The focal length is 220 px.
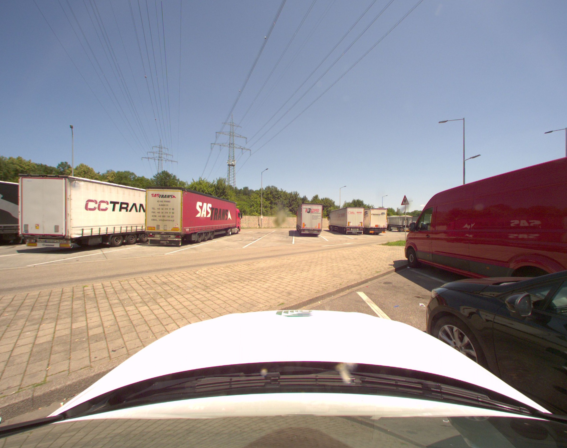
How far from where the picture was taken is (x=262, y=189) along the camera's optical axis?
57084mm

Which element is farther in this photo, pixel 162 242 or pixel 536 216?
pixel 162 242

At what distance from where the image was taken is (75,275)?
279 inches

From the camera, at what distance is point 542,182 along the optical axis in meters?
3.47

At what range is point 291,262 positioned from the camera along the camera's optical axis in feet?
27.4

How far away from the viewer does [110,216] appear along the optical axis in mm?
14401

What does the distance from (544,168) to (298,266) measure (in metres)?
6.00

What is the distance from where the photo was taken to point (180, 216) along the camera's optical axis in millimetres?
14951

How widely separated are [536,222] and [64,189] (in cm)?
1713

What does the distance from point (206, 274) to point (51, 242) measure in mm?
11588

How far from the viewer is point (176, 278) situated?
19.2 feet

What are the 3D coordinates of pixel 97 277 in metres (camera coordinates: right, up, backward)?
(-5.39, -1.55, -6.65)

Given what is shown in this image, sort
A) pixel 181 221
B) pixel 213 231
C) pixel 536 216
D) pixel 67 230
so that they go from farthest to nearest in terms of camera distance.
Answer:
pixel 213 231 → pixel 181 221 → pixel 67 230 → pixel 536 216

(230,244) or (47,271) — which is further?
(230,244)

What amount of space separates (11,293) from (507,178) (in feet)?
34.9

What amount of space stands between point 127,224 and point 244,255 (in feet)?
32.8

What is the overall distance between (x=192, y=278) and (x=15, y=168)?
114702 millimetres

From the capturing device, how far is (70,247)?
12091mm

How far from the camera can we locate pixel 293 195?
61.2m

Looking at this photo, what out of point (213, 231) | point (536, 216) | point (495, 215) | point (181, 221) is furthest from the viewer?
point (213, 231)

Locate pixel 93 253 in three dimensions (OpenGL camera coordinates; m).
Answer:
(-10.33, -1.60, -12.52)

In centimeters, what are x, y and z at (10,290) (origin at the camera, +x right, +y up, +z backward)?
(-633, -153, -540)
